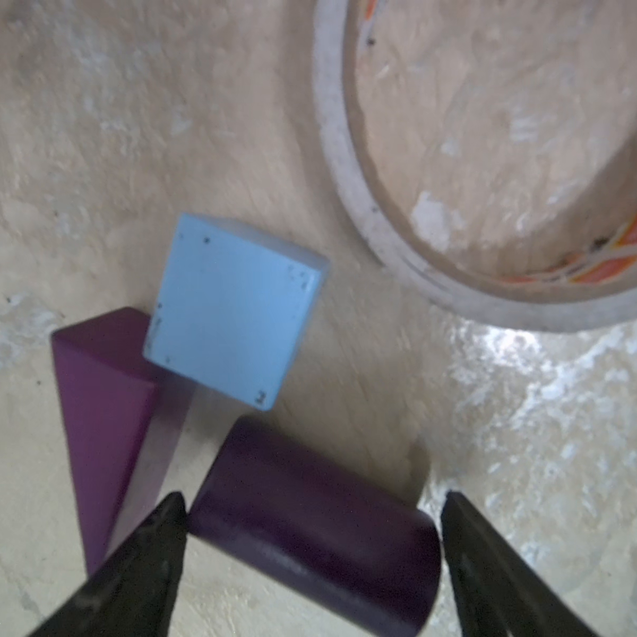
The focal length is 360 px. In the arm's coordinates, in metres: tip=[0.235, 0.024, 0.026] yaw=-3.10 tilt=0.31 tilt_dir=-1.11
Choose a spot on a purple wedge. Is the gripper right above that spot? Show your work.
Purple wedge: pixel (104, 412)
Spot straight below the gripper: (317, 520)
Gap right in the picture ≈ -0.047 m
Gap up in the picture ≈ 0.032 m
Picture right, in the arm's axes = (cos(yaw), sin(yaw)) = (cos(-3.10), sin(-3.10)) = (-0.999, -0.042)
Picture up, in the arm's axes = (-sin(yaw), cos(yaw)) = (0.042, -0.999)
Move = gap right × picture right + gap up × picture up = -0.047 × (-0.999, -0.042) + 0.032 × (0.042, -0.999) = (0.048, -0.030) m
Goal = tip + move = (0.235, 0.024) + (0.048, -0.030) = (0.283, -0.006) m
Distance to move = √(0.048² + (-0.030)²) = 0.057 m
Lined up (within 0.02 m)? 0.057 ≥ 0.02, so no
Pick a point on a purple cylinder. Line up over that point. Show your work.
Purple cylinder: pixel (309, 540)
Spot straight below the gripper: (317, 520)
Gap right in the picture ≈ -0.001 m
Gap up in the picture ≈ 0.001 m
Picture right, in the arm's axes = (cos(yaw), sin(yaw)) = (cos(-3.10), sin(-3.10)) = (-0.999, -0.042)
Picture up, in the arm's axes = (-sin(yaw), cos(yaw)) = (0.042, -0.999)
Move = gap right × picture right + gap up × picture up = -0.001 × (-0.999, -0.042) + 0.001 × (0.042, -0.999) = (0.001, -0.001) m
Goal = tip + move = (0.235, 0.024) + (0.001, -0.001) = (0.236, 0.023) m
Distance to move = √(0.001² + (-0.001)²) = 0.001 m
Lined up before moving (within 0.02 m)? 0.001 < 0.02, so yes
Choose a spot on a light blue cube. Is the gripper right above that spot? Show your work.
Light blue cube: pixel (237, 309)
Spot straight below the gripper: (317, 520)
Gap right in the picture ≈ -0.015 m
Gap up in the picture ≈ 0.055 m
Picture right, in the arm's axes = (cos(yaw), sin(yaw)) = (cos(-3.10), sin(-3.10)) = (-0.999, -0.042)
Picture up, in the arm's axes = (-sin(yaw), cos(yaw)) = (0.042, -0.999)
Move = gap right × picture right + gap up × picture up = -0.015 × (-0.999, -0.042) + 0.055 × (0.042, -0.999) = (0.017, -0.054) m
Goal = tip + move = (0.235, 0.024) + (0.017, -0.054) = (0.252, -0.030) m
Distance to move = √(0.017² + (-0.054)²) = 0.057 m
Lined up (within 0.02 m)? 0.057 ≥ 0.02, so no
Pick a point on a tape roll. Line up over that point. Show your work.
Tape roll: pixel (341, 165)
Spot straight below the gripper: (317, 520)
Gap right in the picture ≈ 0.005 m
Gap up in the picture ≈ 0.081 m
Picture right, in the arm's axes = (cos(yaw), sin(yaw)) = (cos(-3.10), sin(-3.10)) = (-0.999, -0.042)
Picture up, in the arm's axes = (-sin(yaw), cos(yaw)) = (0.042, -0.999)
Move = gap right × picture right + gap up × picture up = 0.005 × (-0.999, -0.042) + 0.081 × (0.042, -0.999) = (-0.002, -0.081) m
Goal = tip + move = (0.235, 0.024) + (-0.002, -0.081) = (0.233, -0.057) m
Distance to move = √((-0.002)² + (-0.081)²) = 0.081 m
Lined up before moving (within 0.02 m)? 0.081 ≥ 0.02, so no
